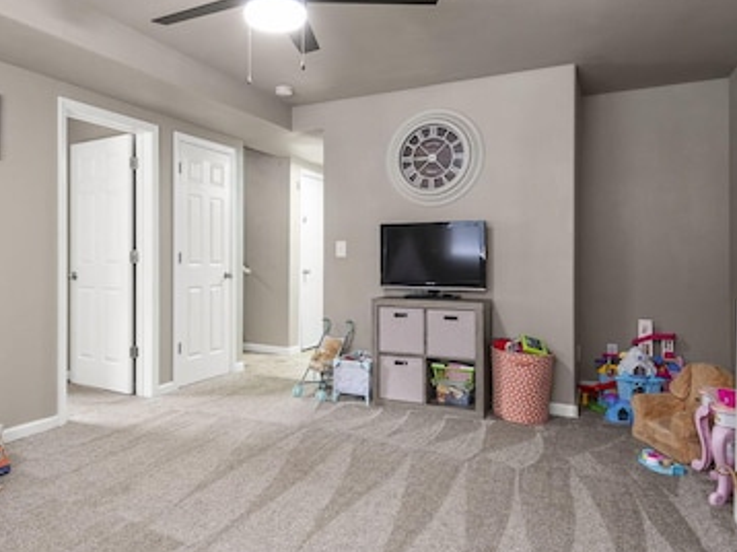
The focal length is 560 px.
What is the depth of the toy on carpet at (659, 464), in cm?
276.6
